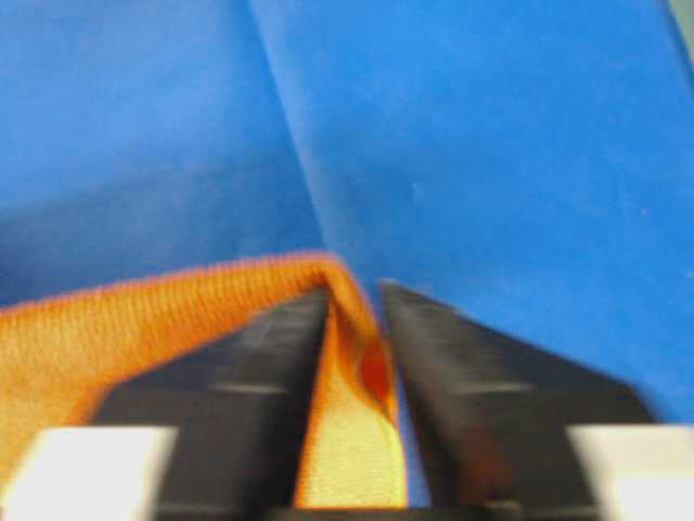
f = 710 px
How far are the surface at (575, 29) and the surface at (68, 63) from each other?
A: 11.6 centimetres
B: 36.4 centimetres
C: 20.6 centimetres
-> C: 20.6 centimetres
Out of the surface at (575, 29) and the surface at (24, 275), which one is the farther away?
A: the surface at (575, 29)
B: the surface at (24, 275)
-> A: the surface at (575, 29)
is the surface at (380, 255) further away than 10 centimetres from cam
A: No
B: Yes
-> B: Yes
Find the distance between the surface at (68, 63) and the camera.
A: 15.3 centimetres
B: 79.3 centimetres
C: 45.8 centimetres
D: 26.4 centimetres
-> D: 26.4 centimetres
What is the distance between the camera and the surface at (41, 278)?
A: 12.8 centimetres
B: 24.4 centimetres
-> B: 24.4 centimetres
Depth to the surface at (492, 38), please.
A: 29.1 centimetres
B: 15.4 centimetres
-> A: 29.1 centimetres
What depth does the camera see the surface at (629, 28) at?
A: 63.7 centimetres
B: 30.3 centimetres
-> B: 30.3 centimetres
